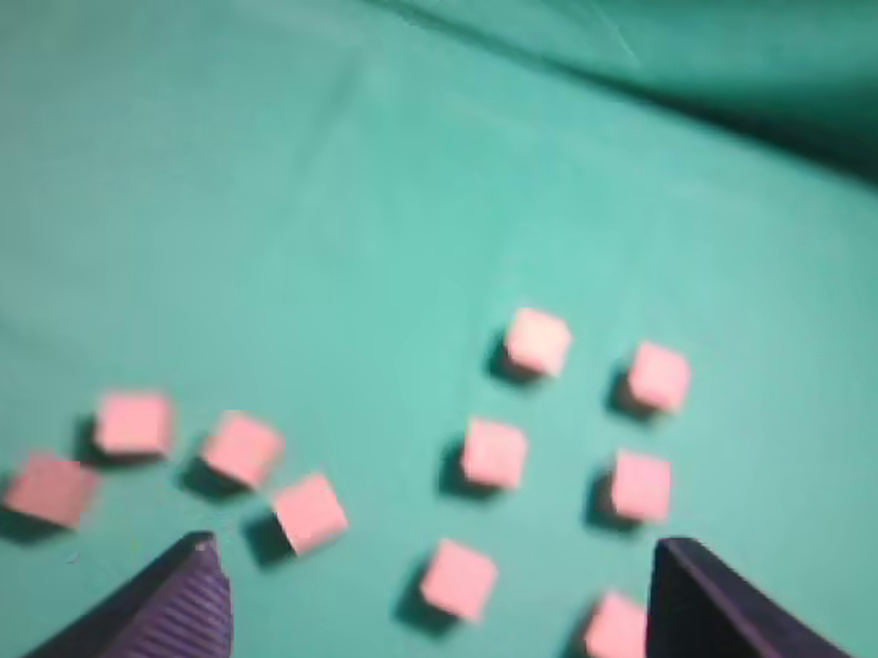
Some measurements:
the pink cube @ 459,583 physical width: 3.5 cm
depth of the pink cube @ 459,583: 40.7 cm
